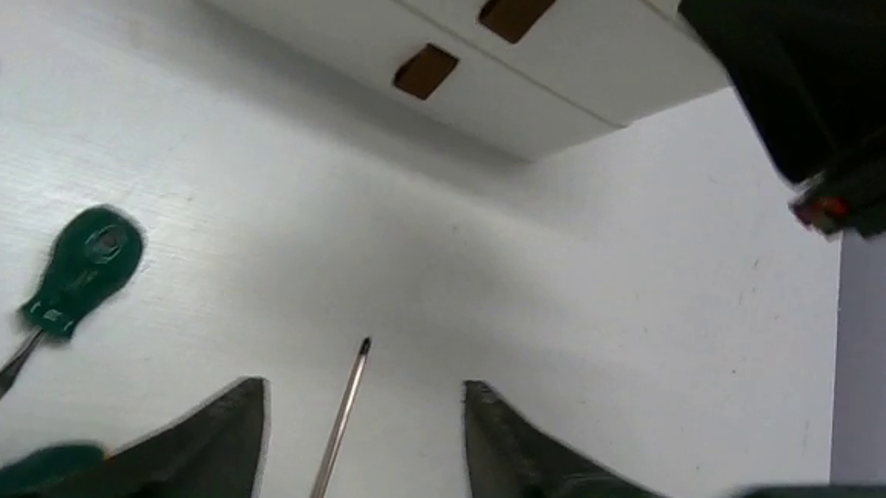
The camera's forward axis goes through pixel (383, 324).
What is the position of the green handle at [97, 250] expressed in the camera frame? Axes: x right, y down, z forward. Answer in cm.
Answer:
(-12.2, -3.2, 25.5)
